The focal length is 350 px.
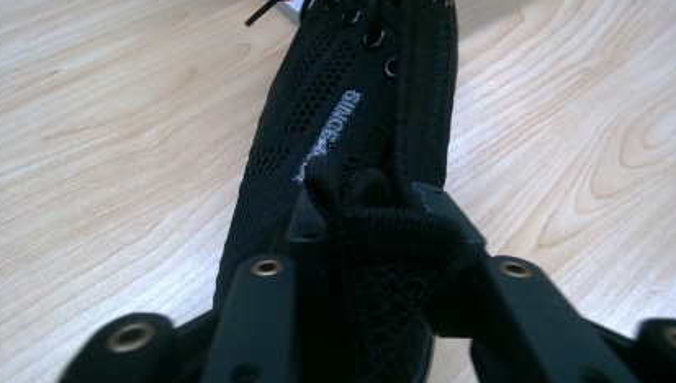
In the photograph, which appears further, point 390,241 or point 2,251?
point 2,251

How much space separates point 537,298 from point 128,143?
222 millimetres

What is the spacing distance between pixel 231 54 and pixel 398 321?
23.2cm

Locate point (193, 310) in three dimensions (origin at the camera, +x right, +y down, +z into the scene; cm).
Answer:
(-6.5, 5.4, 15.9)

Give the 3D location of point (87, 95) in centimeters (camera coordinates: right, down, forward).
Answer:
(-16.4, -6.3, 22.9)

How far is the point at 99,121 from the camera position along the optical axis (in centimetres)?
21.7

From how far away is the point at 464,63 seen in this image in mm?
240

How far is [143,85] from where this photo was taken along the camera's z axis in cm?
23.3

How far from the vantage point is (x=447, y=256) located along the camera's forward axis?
0.241 ft

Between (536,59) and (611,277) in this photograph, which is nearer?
(611,277)

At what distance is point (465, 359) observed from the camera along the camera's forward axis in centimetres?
14.6

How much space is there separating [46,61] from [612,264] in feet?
1.203

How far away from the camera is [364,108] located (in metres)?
0.129

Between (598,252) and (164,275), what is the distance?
0.208 meters

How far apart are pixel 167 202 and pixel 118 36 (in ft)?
0.516

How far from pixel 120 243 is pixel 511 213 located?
199mm

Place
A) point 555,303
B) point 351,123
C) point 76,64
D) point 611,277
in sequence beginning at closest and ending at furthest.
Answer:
point 555,303, point 351,123, point 611,277, point 76,64

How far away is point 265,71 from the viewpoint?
23.9 centimetres

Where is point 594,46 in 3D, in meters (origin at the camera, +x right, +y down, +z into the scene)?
(0.179, -0.101, 0.245)

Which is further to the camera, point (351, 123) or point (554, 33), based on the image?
point (554, 33)

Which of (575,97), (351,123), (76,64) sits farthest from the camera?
(76,64)

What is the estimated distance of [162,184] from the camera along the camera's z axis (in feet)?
0.635

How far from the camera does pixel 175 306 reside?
0.524 ft
